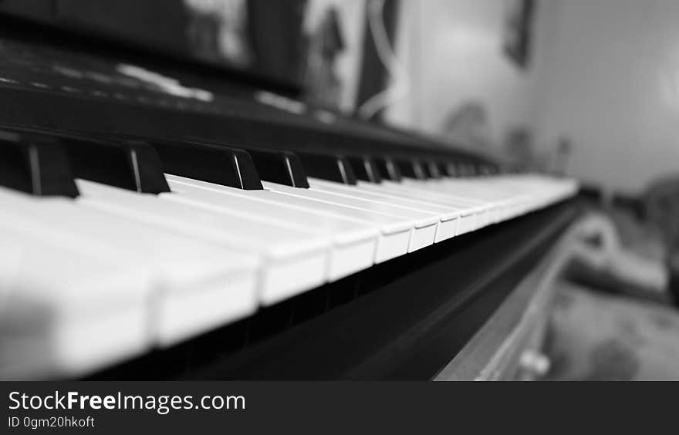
The white key located at 229,230 — depth? (Unit: inches) Just the number.

9.2

